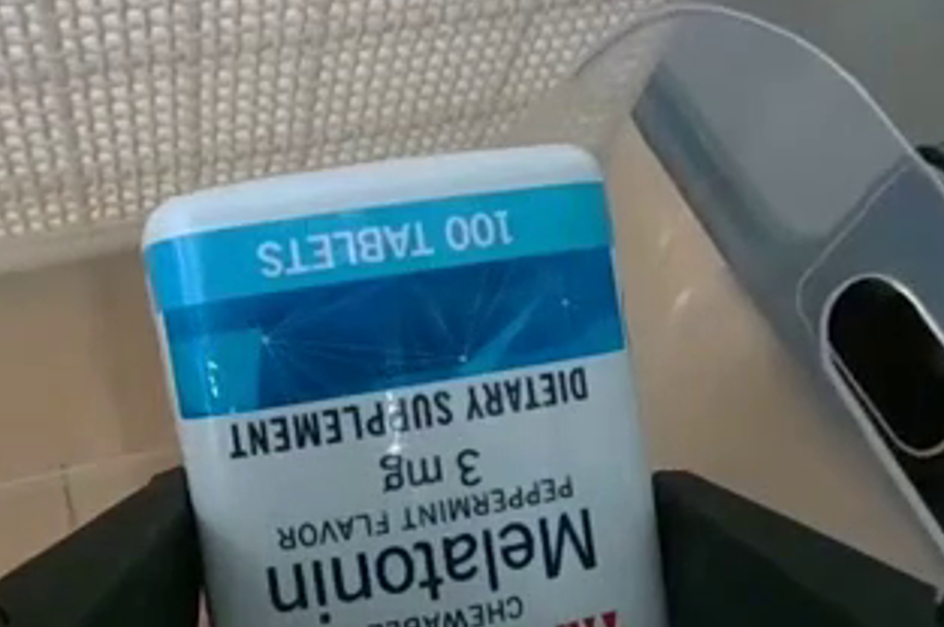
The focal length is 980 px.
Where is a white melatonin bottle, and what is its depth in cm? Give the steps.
Position in the image: (387, 293)
Edge pixels: (205, 562), (649, 492)
Size in the image = √((649 − 205)² + (562 − 492)²) = 449 px
Real size ≈ 4.5 cm
Depth = focal length × real size / size in the image = 980 × 4.5 / 449 = 9.8 cm
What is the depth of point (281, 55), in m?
0.168
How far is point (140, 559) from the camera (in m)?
0.082
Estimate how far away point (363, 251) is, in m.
0.094
